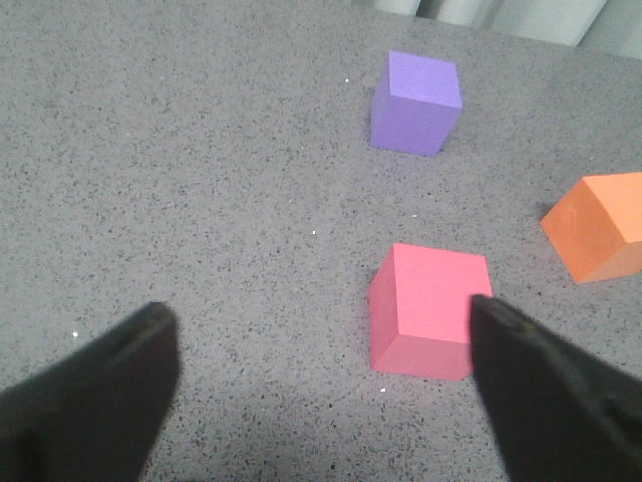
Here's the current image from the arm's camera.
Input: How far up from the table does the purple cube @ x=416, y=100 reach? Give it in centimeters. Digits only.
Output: 5.9
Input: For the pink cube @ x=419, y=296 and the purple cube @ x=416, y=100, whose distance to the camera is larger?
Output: purple cube
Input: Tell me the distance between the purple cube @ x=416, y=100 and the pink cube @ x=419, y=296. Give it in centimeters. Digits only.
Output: 17.8
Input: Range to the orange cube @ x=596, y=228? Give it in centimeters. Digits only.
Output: 36.5
